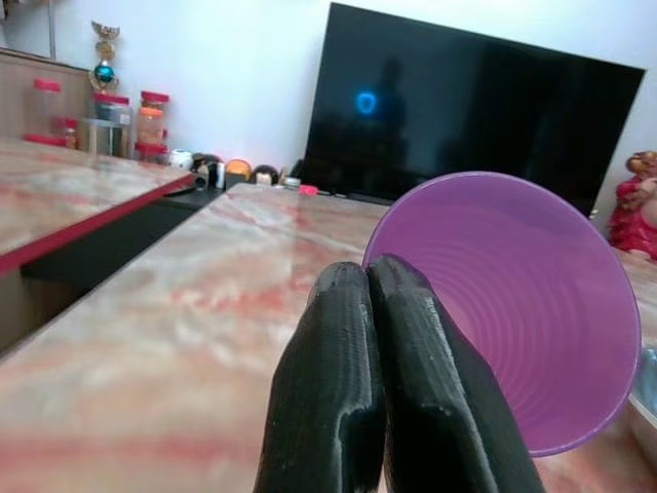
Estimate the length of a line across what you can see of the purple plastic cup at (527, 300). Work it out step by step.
Physical size ≈ 8.0 cm
Endpoints: (425, 184), (621, 407)
Size in pixels = √((621 - 425)² + (407 - 184)²) = 297 px
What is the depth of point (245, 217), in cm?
65.3
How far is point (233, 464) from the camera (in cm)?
20.7
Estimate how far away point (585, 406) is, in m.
0.12
